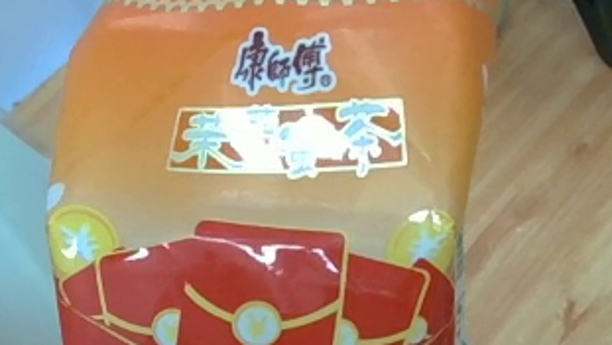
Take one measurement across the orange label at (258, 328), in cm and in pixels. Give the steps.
Actual size ≈ 3.9 cm
Endpoints: (63, 328), (453, 328)
Size in the image = 453 - 63 = 390 px
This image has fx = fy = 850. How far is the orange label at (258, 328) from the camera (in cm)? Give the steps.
Depth = focal length * actual size / size in the image = 850 * 3.9 / 390 = 8.5 cm
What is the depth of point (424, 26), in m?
0.084
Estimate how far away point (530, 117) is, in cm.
50.1
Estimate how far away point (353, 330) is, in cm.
8.1
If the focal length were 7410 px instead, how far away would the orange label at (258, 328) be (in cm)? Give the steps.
Depth = focal length * actual size / size in the image = 7410 * 3.9 / 390 = 74.1 cm
